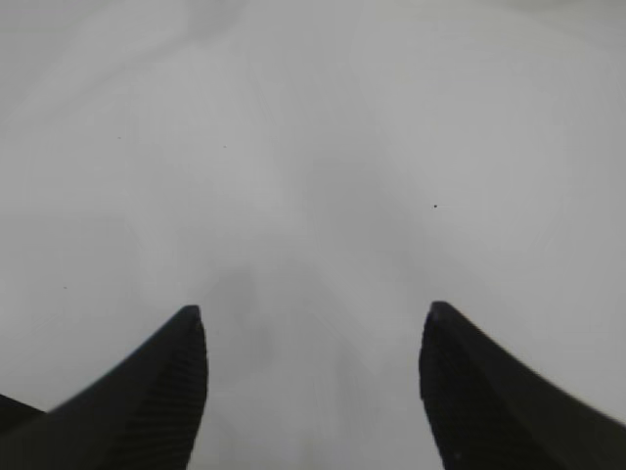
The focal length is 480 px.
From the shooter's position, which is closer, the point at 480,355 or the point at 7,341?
the point at 480,355

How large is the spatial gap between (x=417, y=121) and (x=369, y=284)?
9.5 cm

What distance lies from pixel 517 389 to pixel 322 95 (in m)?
0.213

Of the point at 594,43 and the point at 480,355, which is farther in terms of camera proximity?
the point at 594,43

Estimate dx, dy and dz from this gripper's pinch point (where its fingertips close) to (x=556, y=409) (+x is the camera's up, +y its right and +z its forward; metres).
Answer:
(-0.004, 0.038, -0.048)

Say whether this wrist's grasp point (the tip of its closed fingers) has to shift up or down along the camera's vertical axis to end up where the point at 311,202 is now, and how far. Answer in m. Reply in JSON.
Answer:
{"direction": "up", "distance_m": 0.033}

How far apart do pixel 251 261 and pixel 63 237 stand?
0.108 metres

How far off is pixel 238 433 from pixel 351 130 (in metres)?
0.186

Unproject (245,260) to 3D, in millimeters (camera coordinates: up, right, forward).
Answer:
(-26, -40, 274)

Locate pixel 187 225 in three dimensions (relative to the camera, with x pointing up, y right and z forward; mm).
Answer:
(-5, -73, 274)

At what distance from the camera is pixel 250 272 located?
275mm

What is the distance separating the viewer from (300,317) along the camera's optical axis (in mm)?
276

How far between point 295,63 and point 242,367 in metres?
0.176

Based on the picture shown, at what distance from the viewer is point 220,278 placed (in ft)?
0.903

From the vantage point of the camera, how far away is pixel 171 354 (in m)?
0.093

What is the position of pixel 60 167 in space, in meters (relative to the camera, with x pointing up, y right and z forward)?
(0.027, -0.144, 0.273)

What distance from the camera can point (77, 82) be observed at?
0.270m

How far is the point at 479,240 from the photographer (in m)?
0.271

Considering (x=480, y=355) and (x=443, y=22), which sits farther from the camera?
(x=443, y=22)

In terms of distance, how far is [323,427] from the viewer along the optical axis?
0.279 meters

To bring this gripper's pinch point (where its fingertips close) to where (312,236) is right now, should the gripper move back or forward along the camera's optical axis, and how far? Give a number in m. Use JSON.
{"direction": "forward", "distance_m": 0.152}

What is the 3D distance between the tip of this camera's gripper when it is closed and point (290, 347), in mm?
164

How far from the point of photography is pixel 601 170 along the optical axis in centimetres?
26.7

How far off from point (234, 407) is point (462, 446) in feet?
0.693

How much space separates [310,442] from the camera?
280 millimetres
